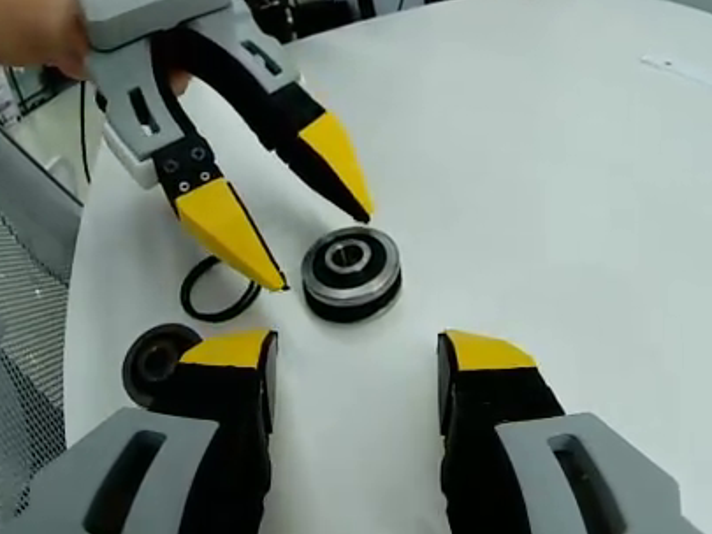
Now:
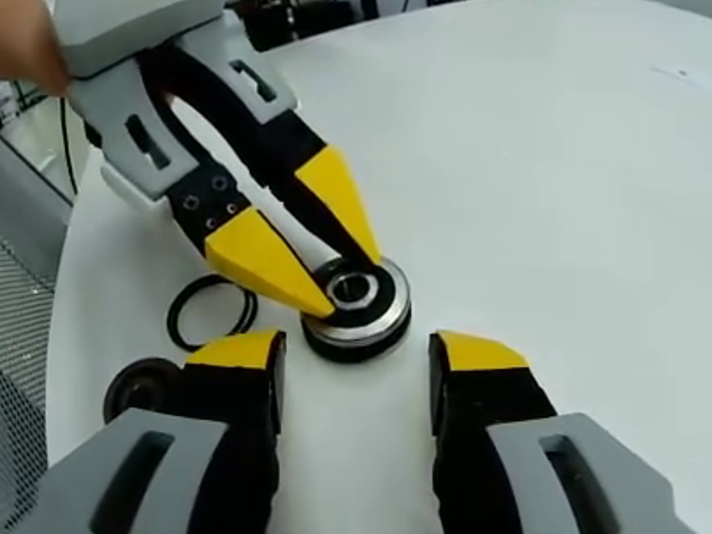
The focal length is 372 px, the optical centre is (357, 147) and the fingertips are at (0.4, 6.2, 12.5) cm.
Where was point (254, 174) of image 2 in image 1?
[261, 139]
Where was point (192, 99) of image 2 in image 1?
[203, 74]
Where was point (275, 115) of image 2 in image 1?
[280, 86]
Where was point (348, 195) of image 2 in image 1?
[347, 157]
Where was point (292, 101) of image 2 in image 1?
[296, 75]
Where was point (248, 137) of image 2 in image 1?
[256, 106]
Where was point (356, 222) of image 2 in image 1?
[354, 180]
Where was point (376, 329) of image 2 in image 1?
[367, 290]
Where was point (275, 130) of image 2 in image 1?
[280, 99]
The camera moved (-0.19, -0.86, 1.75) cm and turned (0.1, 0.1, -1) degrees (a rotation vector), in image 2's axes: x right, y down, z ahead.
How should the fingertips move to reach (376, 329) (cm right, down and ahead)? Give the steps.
Match in image 1: (367, 290)
Lens distortion: too large to triangulate
Estimated depth ≈ 11.7 cm
Right of the camera ≈ 0.7 cm
Down from the camera ≈ 6.2 cm
Offset = (right, down, depth) - fingertips = (0.7, 6.2, 11.7) - (0.4, 6.2, 12.5) = (0.3, 0.0, -0.8) cm
Between the fingers? yes
